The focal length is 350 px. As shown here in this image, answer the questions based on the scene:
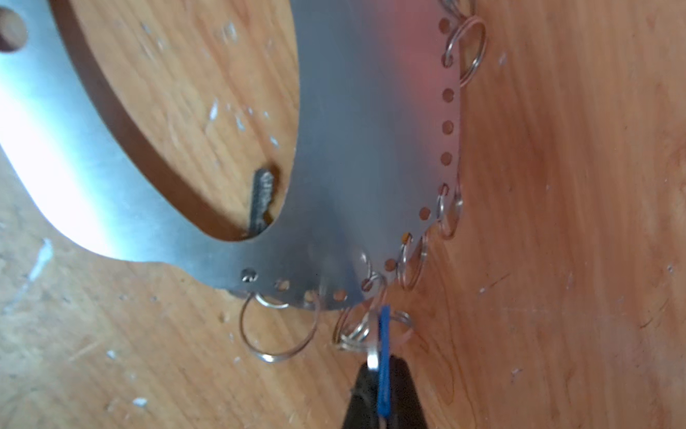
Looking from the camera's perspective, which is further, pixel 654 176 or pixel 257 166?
pixel 654 176

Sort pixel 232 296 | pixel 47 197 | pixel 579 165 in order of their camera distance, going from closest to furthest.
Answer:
pixel 47 197 → pixel 232 296 → pixel 579 165

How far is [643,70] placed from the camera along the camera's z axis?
145 millimetres

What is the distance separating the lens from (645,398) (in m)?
0.217

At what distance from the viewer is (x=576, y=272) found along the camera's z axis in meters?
0.165

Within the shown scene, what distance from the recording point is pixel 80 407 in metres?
0.113

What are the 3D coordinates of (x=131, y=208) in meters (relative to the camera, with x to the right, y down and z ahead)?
(-0.056, -0.002, 0.101)

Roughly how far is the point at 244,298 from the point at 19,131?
6.8cm

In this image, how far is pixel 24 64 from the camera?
8.7 centimetres

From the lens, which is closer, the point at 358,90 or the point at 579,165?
the point at 358,90

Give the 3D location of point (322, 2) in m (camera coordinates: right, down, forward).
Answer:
(-0.006, -0.059, 0.099)

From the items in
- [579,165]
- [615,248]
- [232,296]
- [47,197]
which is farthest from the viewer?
[615,248]

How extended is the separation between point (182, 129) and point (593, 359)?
22.6 centimetres

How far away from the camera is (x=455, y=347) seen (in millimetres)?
152

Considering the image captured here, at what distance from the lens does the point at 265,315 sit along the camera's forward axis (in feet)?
0.399

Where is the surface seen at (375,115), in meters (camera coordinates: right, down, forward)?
(0.011, -0.031, 0.111)

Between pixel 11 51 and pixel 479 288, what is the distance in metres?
0.162

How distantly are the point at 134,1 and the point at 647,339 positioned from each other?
29.1 centimetres

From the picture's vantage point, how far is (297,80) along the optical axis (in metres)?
0.104

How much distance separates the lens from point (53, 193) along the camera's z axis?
95mm

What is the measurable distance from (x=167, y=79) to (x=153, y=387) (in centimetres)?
8.5

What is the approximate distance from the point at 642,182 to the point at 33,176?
24.2 centimetres
